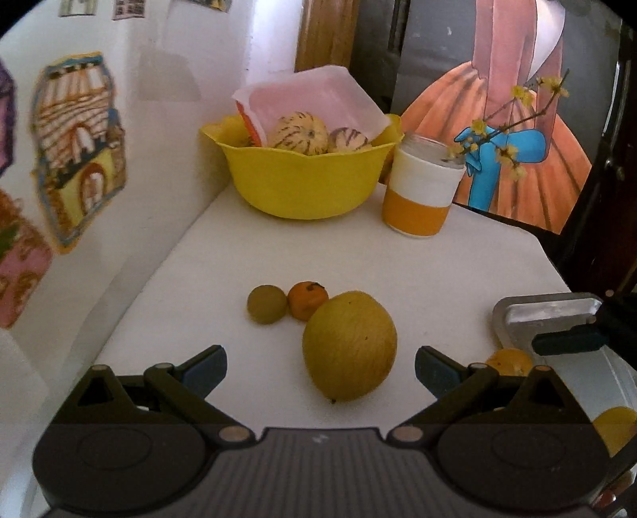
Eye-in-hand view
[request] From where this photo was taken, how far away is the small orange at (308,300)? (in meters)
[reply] 0.206 m.
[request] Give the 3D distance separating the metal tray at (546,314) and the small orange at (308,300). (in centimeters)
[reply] 24.4 cm.
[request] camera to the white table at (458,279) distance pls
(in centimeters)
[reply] 27.9 cm.
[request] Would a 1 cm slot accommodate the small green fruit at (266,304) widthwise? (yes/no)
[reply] No.
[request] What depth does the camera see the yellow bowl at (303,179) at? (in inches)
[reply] 9.9 in.
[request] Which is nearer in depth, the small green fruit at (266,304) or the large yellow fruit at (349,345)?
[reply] The large yellow fruit.
